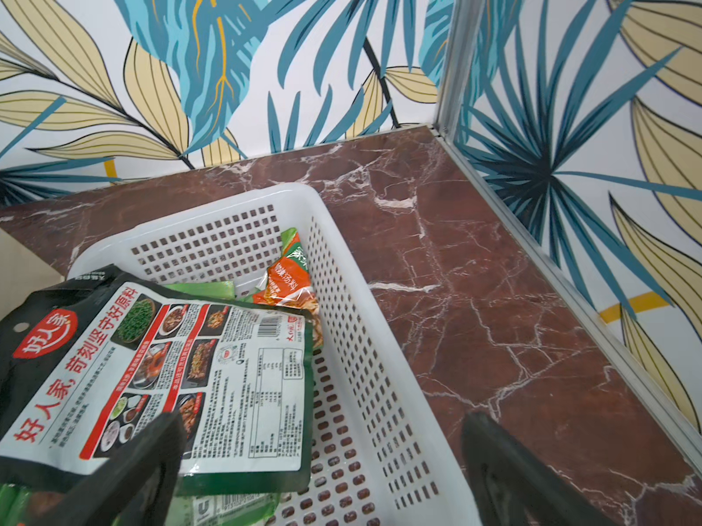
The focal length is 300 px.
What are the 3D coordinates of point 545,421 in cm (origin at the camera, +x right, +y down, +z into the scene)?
(17.7, 13.7, 29.7)

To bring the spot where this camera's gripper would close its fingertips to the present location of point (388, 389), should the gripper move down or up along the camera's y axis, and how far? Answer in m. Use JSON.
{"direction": "down", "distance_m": 0.038}

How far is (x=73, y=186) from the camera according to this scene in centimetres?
53.6

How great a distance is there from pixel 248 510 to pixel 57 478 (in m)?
0.128

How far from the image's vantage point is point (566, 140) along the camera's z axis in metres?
0.404

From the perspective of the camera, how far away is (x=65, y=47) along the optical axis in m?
0.400

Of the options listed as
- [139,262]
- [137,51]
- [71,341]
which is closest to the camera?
[71,341]

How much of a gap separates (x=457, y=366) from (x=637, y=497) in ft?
0.495

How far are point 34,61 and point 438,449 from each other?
700 mm

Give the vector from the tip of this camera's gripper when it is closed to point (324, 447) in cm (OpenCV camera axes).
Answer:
(-1.7, 10.9, 17.7)

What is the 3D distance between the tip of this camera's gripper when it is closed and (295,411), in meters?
0.159

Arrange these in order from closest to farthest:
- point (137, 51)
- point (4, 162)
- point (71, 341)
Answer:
point (71, 341)
point (137, 51)
point (4, 162)

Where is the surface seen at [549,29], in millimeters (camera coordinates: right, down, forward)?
(245, -272, 393)

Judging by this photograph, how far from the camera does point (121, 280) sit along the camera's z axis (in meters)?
0.291

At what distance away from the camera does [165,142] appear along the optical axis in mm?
531

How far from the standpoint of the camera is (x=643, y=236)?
0.344 metres

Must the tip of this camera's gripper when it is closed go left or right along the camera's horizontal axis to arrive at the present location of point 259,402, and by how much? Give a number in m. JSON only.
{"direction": "left", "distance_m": 0.065}

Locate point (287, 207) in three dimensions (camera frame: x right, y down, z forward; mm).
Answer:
(-77, -62, 346)

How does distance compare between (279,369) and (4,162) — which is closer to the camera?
(279,369)

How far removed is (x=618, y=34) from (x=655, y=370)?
335mm

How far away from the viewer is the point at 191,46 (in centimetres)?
44.7

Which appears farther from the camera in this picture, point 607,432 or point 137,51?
point 137,51

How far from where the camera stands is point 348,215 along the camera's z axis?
464mm

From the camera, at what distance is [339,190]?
49.9 centimetres

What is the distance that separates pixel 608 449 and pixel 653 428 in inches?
1.90

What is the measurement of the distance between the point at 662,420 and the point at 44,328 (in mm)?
539

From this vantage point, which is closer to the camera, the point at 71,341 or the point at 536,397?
the point at 71,341
